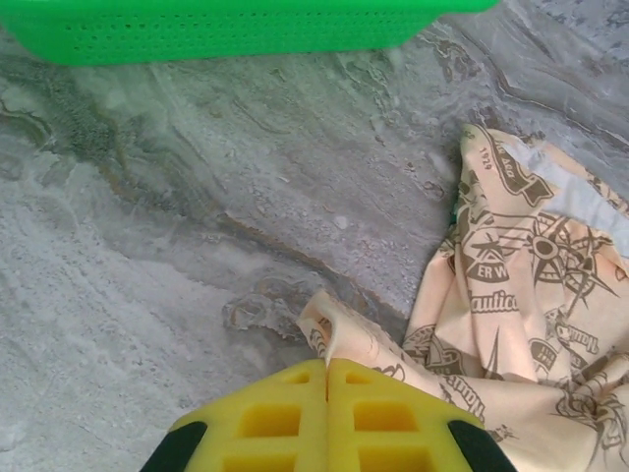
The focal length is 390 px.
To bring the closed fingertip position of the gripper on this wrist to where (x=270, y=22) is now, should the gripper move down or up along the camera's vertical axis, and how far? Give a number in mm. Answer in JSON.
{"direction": "up", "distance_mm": 162}

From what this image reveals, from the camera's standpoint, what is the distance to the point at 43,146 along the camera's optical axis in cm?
23.4

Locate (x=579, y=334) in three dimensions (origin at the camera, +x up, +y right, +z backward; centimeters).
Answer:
(-9.0, 23.8, -34.9)

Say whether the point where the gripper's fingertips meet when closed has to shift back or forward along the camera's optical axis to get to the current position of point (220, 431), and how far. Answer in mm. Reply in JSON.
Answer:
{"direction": "back", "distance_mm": 32}

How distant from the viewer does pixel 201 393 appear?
23.4 centimetres

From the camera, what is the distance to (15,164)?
22.7cm

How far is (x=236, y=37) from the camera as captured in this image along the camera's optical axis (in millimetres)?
243

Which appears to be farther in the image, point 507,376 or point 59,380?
point 507,376

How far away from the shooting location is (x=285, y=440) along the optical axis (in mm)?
60

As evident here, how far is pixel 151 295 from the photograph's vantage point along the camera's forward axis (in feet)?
0.777

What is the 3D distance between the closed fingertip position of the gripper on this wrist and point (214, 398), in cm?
17.0

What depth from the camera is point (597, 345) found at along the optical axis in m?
0.353

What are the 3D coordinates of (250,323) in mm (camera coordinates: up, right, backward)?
(-57, -45, -253)

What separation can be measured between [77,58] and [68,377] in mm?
188

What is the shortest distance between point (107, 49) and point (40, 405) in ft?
0.674

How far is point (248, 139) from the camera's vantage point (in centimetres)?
28.2

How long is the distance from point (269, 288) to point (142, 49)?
0.562 feet

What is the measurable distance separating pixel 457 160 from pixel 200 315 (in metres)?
0.255

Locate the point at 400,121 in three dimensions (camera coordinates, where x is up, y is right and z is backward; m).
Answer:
(0.100, 0.070, -0.334)

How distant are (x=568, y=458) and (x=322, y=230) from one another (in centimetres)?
22.2

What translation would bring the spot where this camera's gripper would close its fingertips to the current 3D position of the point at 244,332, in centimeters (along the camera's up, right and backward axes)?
(-2.7, -5.0, -15.8)

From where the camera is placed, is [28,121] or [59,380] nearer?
[59,380]

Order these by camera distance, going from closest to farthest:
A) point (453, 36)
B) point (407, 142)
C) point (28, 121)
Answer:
point (28, 121), point (407, 142), point (453, 36)

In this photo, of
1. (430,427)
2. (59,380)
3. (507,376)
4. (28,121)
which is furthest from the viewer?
(507,376)

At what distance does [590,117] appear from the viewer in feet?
1.405

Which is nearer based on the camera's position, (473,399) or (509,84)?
(473,399)

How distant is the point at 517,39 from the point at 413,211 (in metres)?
0.257
